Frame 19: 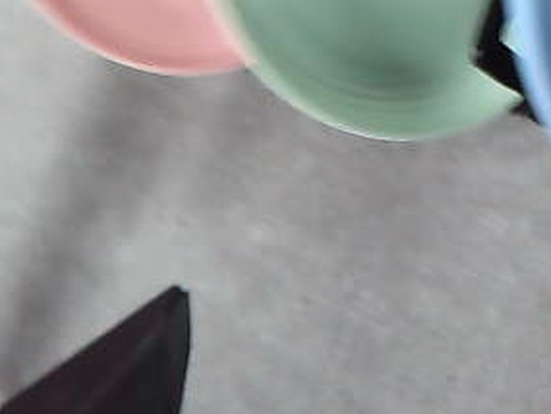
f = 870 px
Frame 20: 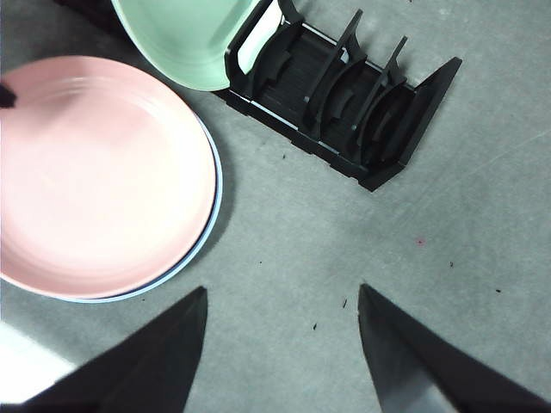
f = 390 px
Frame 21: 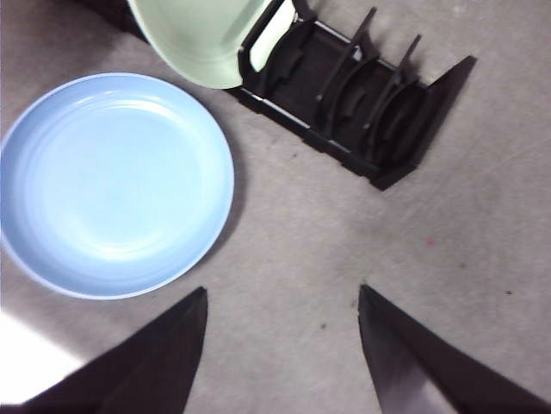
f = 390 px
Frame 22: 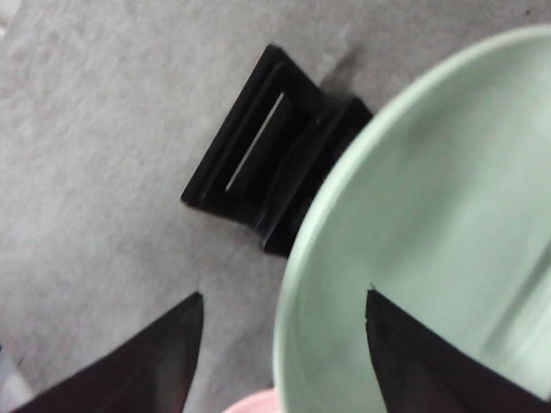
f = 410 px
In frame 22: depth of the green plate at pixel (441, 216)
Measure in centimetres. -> 17.9 centimetres
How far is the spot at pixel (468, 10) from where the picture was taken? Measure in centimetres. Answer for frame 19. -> 41.4 centimetres
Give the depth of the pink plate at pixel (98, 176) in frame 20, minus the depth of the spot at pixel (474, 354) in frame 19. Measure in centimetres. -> -6.0 centimetres
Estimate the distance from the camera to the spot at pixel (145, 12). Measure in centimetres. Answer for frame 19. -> 49.3 centimetres
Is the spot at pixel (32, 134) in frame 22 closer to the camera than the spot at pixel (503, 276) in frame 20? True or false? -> false
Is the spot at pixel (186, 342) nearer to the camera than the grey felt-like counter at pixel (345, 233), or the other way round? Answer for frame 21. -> the spot at pixel (186, 342)
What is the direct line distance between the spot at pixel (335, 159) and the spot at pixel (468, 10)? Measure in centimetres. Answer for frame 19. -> 12.0 centimetres
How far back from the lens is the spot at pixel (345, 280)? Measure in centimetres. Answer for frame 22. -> 15.8 centimetres
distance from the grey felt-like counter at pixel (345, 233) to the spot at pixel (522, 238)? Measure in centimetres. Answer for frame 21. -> 18.4 centimetres
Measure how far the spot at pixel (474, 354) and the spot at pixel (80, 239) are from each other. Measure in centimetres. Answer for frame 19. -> 30.3 centimetres
